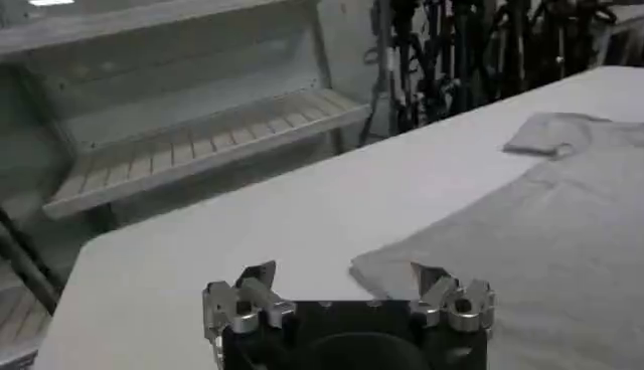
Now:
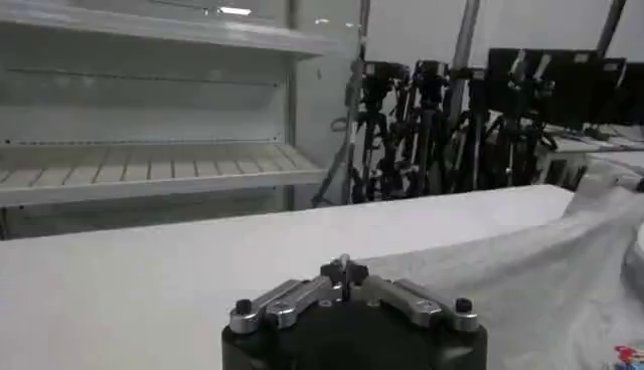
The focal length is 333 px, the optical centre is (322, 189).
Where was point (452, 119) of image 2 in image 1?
[487, 19]
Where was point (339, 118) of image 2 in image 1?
[370, 49]
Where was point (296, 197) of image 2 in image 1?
[344, 137]
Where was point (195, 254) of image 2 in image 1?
[289, 201]
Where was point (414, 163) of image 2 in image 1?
[454, 77]
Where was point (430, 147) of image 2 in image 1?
[468, 56]
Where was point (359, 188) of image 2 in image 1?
[404, 115]
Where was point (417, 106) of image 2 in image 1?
[448, 15]
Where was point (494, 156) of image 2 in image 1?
[542, 47]
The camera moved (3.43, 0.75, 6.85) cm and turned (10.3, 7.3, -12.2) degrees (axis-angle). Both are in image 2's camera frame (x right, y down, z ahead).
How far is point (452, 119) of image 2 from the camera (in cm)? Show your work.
Same point in image 1: (487, 19)
Lens distortion: small
With the camera's turn undone = (487, 19) rotated by (-10.3, -7.3, 12.2) degrees = (451, 125)
Shift in y = 125 − 119 = 6 px, too small to triangulate
Depth ≈ 152.3 cm
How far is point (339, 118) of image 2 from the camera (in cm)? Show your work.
Same point in image 1: (370, 49)
Lens distortion: small
With the camera's turn undone = (370, 49) rotated by (-10.3, -7.3, 12.2) degrees = (346, 124)
Shift in x = 346 − 339 = 7 px, too small to triangulate
Depth ≈ 137.0 cm
